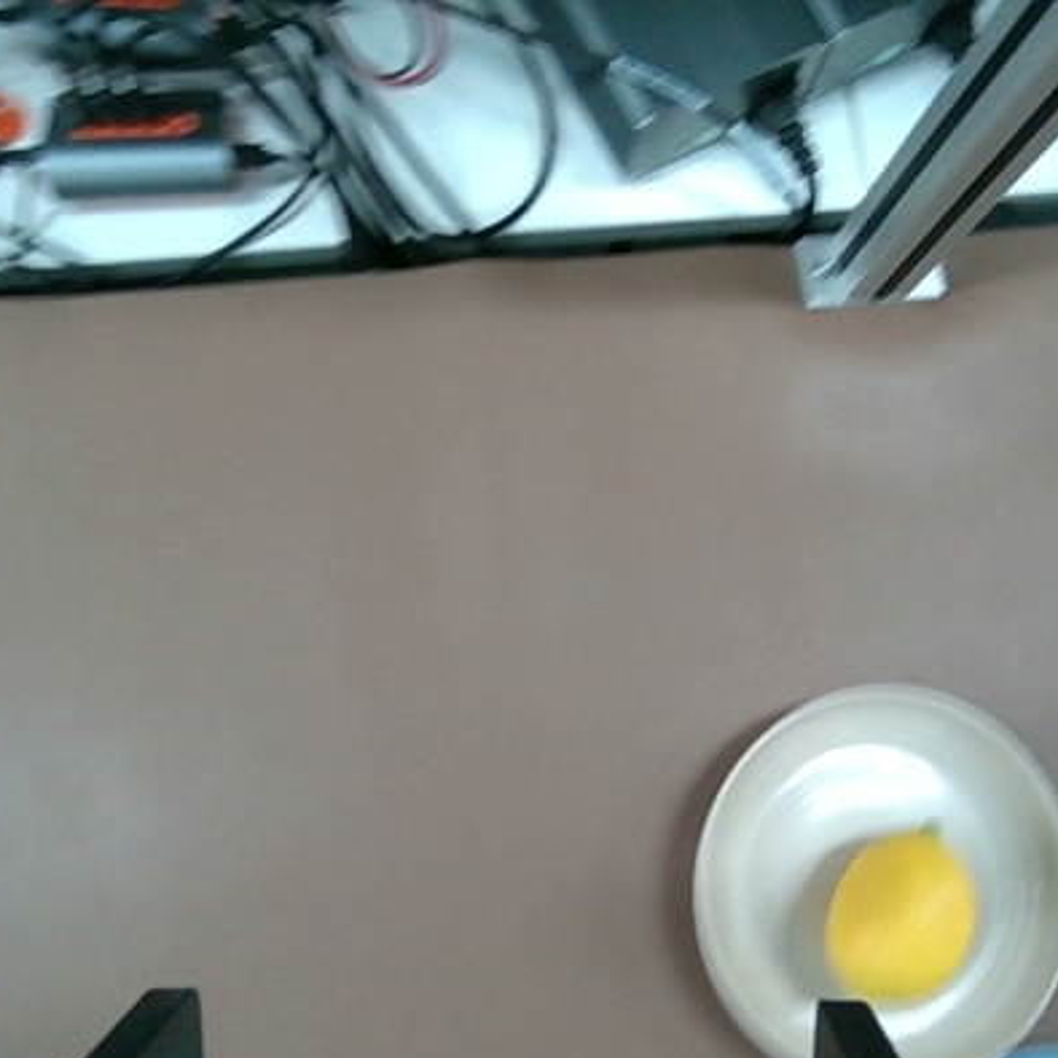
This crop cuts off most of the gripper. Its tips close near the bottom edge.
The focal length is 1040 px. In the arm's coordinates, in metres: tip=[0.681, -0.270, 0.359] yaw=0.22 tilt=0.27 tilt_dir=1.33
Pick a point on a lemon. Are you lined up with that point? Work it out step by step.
Lemon: at (903, 917)
Going straight down, the gripper lands at: (470, 896)
Offset right in the picture ≈ 0.198 m
Offset up in the picture ≈ -0.012 m
Picture right, in the arm's axes = (cos(yaw), sin(yaw)) = (cos(0.22), sin(0.22)) = (0.976, 0.218)
Picture up, in the arm's axes = (-sin(yaw), cos(yaw)) = (-0.218, 0.976)
Move = offset right × picture right + offset up × picture up = 0.198 × (0.976, 0.218) + (-0.012) × (-0.218, 0.976) = (0.196, 0.031) m
Goal = tip + move = (0.681, -0.270) + (0.196, 0.031) = (0.877, -0.239) m
Length of the move = √(0.196² + 0.031²) = 0.198 m
Lined up (within 0.02 m)? 0.198 ≥ 0.02, so no
